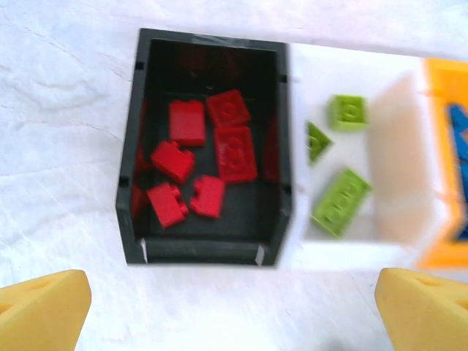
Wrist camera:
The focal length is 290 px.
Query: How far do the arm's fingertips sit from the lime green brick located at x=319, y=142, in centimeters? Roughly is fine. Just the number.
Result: 22
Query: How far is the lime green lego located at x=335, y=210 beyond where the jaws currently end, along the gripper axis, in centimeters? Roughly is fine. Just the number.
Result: 16
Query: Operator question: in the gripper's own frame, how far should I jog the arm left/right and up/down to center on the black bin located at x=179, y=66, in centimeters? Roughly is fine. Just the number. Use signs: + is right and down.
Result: [-4, -5]
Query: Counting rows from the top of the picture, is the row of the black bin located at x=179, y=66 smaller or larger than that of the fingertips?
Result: smaller
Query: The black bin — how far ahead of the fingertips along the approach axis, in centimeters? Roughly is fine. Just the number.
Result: 20
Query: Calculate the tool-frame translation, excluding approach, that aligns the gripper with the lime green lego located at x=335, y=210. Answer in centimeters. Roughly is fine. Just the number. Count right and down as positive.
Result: [10, 7]
